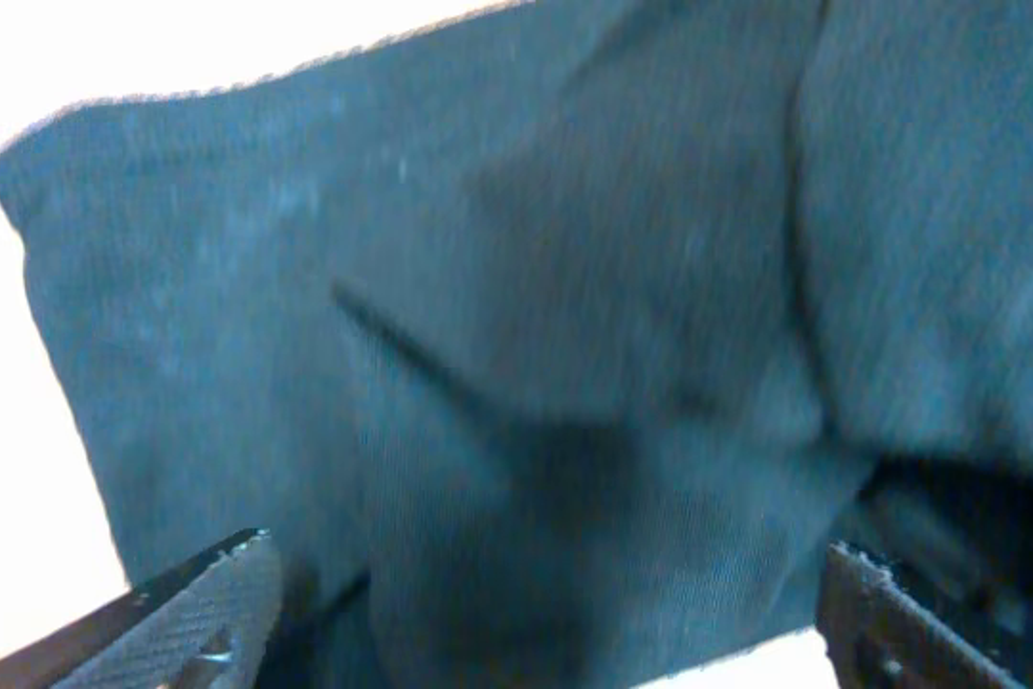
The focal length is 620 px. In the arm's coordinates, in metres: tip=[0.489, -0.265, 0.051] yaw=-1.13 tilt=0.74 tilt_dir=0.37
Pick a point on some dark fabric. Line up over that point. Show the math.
Dark fabric: at (515, 297)
Going straight down, the gripper lands at: (534, 552)
Gap right in the image ≈ -0.006 m
Gap up in the image ≈ 0.059 m
Image right, in the arm's axes = (cos(yaw), sin(yaw)) = (cos(-1.13), sin(-1.13)) = (0.427, -0.904)
Image up, in the arm's axes = (-sin(yaw), cos(yaw)) = (0.904, 0.427)
Move = gap right * image right + gap up * image up = -0.006 * (0.427, -0.904) + 0.059 * (0.904, 0.427) = (0.051, 0.031) m
Target = tip + move = (0.489, -0.265) + (0.051, 0.031) = (0.540, -0.234) m
Length of the move = sqrt(0.051^2 + 0.031^2) = 0.060 m
Lined up already (within 0.02 m)? 0.060 >= 0.02, so no
